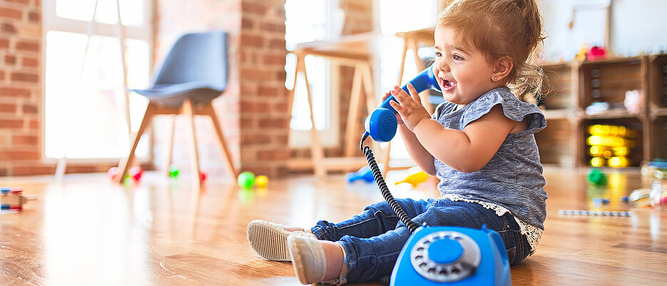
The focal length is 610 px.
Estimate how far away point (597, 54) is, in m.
4.301
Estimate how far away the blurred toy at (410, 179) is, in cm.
257.0
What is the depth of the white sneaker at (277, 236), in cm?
105.8
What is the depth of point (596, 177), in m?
2.803
